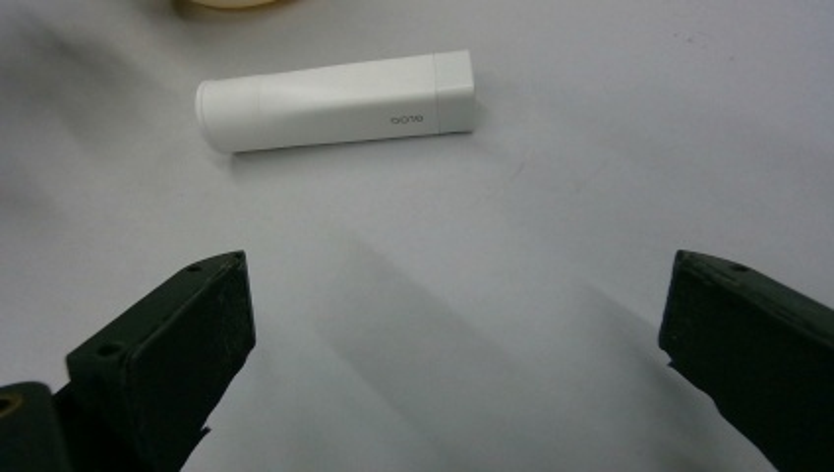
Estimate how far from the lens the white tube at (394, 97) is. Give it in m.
0.131 meters
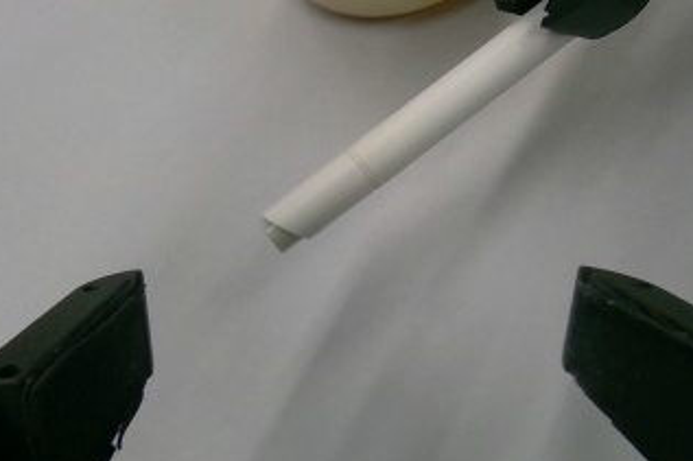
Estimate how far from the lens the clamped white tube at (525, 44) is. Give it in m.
0.113 meters
